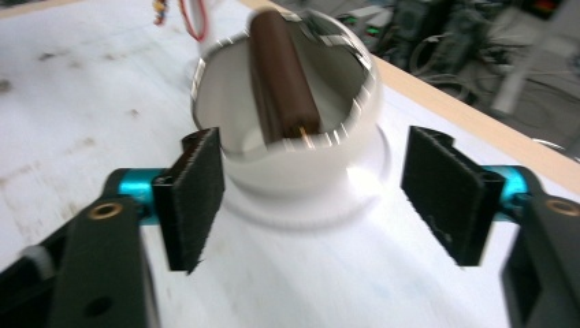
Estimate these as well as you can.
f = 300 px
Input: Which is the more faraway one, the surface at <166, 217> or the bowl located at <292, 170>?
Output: The bowl located at <292, 170>.
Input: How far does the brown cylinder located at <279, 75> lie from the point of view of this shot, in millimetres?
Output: 177 millimetres.
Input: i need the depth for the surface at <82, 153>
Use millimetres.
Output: 265 millimetres.
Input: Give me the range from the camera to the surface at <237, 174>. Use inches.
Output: 7.7 inches.
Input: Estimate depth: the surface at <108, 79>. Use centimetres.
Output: 33.8 centimetres.
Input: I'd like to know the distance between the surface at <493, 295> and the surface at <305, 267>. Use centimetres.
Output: 12.9 centimetres.
